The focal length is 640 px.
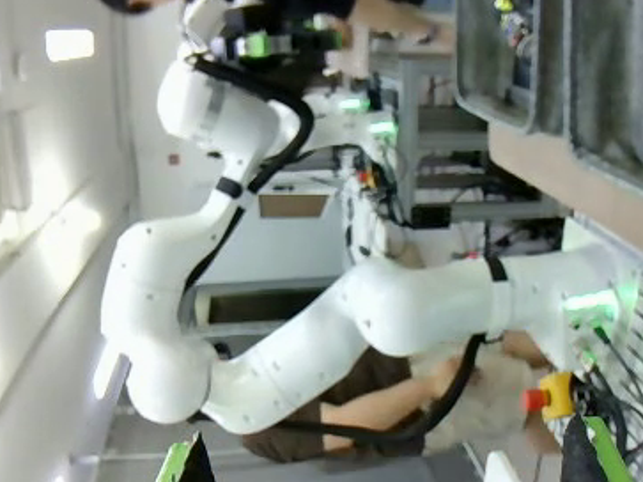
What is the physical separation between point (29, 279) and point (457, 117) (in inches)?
92.97

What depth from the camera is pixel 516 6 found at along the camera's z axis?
0.794 meters

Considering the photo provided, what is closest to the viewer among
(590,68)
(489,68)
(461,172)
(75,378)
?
(590,68)

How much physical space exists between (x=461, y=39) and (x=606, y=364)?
53.6 cm

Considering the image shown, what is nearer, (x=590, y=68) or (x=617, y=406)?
(x=590, y=68)

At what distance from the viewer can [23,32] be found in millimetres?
3363

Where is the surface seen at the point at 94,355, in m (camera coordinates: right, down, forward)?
(-1.576, 0.772, 4.253)

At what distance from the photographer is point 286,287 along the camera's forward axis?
568.5 centimetres

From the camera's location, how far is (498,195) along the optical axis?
2513 millimetres

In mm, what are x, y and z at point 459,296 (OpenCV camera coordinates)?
(189, 76, 873)

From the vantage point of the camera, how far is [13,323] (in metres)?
2.952

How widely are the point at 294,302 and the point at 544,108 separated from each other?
509.7cm

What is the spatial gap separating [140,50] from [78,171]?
5.778 ft

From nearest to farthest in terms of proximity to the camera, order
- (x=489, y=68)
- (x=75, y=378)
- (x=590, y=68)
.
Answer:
(x=590, y=68), (x=489, y=68), (x=75, y=378)

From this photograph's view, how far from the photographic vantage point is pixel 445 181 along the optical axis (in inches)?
100.54

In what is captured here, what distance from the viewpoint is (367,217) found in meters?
2.657

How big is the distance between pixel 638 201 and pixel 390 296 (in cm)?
35.8

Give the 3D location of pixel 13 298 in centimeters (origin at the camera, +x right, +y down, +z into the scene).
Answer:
(-155.8, 27.2, 301.0)

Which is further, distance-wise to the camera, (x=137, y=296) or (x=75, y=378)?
(x=75, y=378)

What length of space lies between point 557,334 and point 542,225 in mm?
1820

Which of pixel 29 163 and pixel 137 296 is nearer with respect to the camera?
pixel 137 296

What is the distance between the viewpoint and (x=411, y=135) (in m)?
2.190

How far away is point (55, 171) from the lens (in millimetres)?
3822
